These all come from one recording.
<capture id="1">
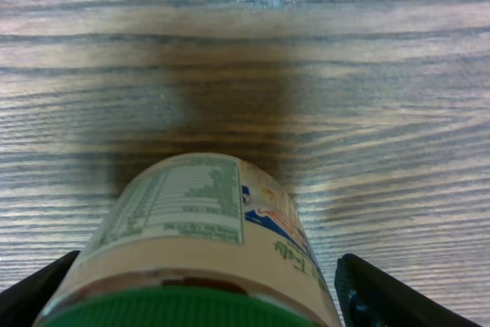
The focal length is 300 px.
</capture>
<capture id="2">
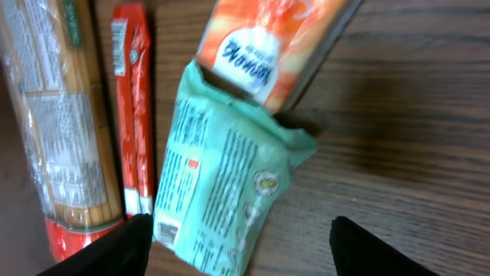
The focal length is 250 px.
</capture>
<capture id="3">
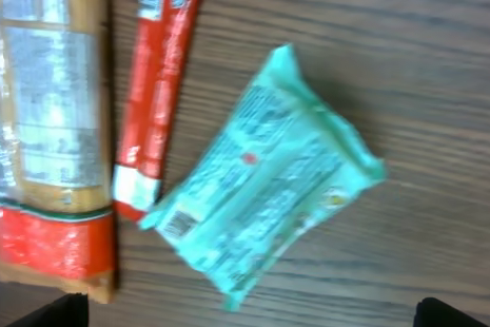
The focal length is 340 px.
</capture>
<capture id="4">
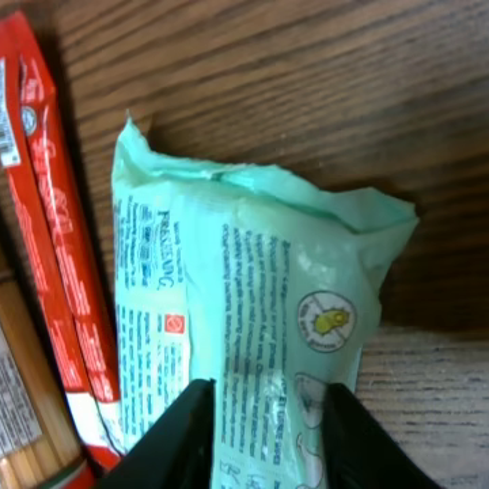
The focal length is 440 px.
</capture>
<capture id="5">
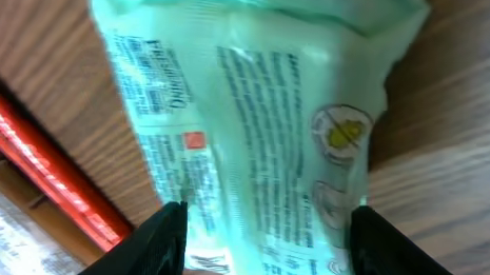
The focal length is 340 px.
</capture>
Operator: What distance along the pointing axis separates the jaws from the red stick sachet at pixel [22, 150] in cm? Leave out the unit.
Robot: 6
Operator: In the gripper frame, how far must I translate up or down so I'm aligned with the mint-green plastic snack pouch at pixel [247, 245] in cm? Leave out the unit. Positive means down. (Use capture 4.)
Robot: -3
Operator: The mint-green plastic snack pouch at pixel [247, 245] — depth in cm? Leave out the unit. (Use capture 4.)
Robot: 9
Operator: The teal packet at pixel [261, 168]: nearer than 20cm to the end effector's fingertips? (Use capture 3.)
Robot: yep
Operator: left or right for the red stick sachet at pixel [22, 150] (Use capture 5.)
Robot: left
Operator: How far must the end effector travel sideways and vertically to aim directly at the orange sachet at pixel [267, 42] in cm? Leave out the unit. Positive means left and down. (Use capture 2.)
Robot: (-1, -6)
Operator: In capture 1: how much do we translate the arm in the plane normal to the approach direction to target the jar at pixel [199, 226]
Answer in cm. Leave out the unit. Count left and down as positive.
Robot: (+0, -3)
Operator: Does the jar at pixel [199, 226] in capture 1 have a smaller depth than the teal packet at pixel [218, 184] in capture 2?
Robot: yep
